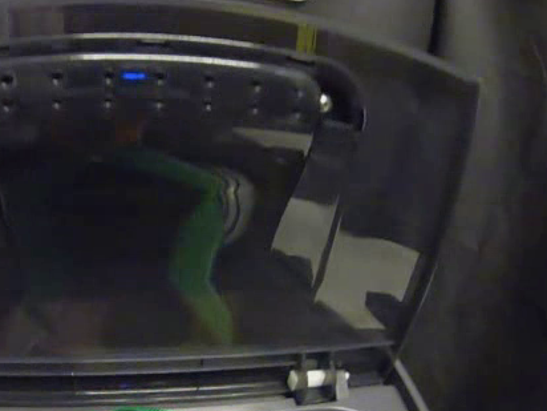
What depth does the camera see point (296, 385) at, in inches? The camera is 9.8 inches from point (296, 385).
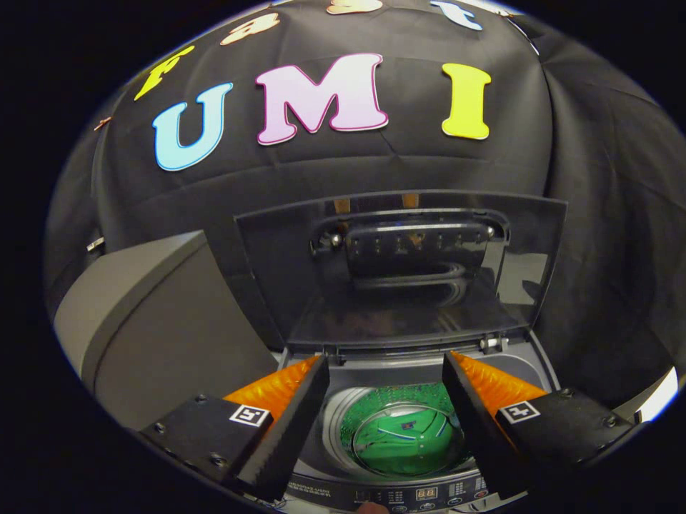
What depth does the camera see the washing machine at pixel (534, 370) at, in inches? The camera is 7.4 inches from the washing machine at pixel (534, 370).
